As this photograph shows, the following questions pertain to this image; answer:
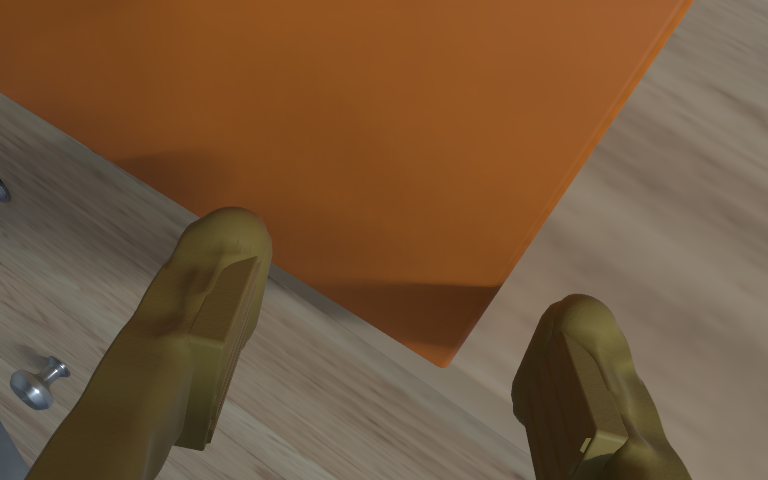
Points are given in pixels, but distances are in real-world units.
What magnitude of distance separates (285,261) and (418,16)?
0.290 ft

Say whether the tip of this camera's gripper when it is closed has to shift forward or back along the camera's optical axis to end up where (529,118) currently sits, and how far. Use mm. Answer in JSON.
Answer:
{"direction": "back", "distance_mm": 22}

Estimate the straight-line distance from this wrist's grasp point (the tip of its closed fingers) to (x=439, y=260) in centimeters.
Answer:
2.0

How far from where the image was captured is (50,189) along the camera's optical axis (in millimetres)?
287

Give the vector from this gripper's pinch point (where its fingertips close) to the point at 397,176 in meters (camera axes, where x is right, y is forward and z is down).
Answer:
(0.000, 0.002, -0.029)

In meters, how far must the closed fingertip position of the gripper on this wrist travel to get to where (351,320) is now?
0.062

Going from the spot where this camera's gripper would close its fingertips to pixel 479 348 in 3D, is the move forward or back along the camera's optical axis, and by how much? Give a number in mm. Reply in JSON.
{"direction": "forward", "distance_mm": 48}

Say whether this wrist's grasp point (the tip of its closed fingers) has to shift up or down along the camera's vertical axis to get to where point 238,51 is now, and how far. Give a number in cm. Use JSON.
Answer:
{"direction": "up", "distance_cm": 5.5}

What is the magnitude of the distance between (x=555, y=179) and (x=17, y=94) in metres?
0.162

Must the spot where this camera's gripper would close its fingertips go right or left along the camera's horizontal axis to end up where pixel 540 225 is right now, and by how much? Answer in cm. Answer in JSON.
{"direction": "right", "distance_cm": 2.8}

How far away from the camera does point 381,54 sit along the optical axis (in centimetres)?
11.9

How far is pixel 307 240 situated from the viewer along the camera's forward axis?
168mm

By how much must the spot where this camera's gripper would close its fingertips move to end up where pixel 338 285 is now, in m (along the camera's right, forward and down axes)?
(-0.015, 0.040, -0.004)

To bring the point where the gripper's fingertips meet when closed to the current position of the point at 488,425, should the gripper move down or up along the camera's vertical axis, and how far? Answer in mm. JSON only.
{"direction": "down", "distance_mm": 38}

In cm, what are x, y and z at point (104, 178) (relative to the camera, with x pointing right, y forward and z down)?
(-10.8, 25.2, -2.4)

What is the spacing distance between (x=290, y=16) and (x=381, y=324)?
8.5 centimetres

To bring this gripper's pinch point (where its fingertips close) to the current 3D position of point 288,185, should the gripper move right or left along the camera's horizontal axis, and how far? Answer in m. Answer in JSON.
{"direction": "left", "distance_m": 0.026}

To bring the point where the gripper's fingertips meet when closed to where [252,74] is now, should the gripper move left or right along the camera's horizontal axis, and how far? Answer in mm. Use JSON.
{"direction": "left", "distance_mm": 31}

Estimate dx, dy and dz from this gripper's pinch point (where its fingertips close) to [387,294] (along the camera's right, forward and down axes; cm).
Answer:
(-0.2, 3.1, -0.2)

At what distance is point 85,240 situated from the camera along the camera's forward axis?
0.301m
